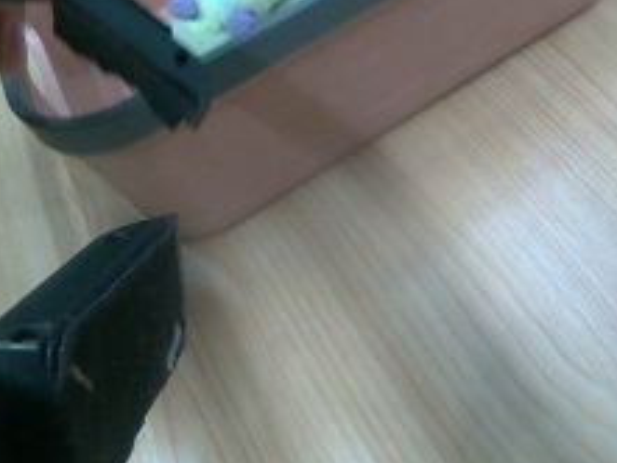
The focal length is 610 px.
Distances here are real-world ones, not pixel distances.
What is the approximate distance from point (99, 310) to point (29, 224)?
26.5cm

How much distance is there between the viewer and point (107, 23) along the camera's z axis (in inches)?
5.35

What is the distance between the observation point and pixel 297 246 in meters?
0.259

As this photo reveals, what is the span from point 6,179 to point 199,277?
14.2 centimetres

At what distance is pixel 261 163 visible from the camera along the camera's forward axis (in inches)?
9.77

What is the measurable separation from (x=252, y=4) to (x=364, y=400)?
182mm

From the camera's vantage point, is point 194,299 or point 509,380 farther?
point 194,299

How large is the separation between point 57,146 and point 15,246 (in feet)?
0.383

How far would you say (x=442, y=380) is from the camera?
0.210 m

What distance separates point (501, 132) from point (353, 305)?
0.329 feet

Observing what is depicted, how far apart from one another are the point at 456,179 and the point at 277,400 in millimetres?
114

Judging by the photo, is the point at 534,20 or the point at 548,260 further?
the point at 534,20

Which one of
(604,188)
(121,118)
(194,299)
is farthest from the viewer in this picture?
(194,299)

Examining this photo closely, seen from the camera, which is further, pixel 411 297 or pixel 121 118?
pixel 411 297

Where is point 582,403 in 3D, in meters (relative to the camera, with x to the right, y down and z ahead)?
(0.090, 0.056, 0.192)

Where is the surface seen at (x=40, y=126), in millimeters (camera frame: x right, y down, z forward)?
(-87, -35, 208)

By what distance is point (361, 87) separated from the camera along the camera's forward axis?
24.3cm

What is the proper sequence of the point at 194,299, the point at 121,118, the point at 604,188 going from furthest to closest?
the point at 194,299 → the point at 604,188 → the point at 121,118

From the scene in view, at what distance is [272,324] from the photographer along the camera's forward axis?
0.796 feet

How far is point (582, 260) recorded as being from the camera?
216mm

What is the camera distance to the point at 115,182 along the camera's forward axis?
23.5cm

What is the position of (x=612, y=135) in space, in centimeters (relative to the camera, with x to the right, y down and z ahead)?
(12.7, -4.0, 24.0)

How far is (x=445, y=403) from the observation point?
0.676 ft
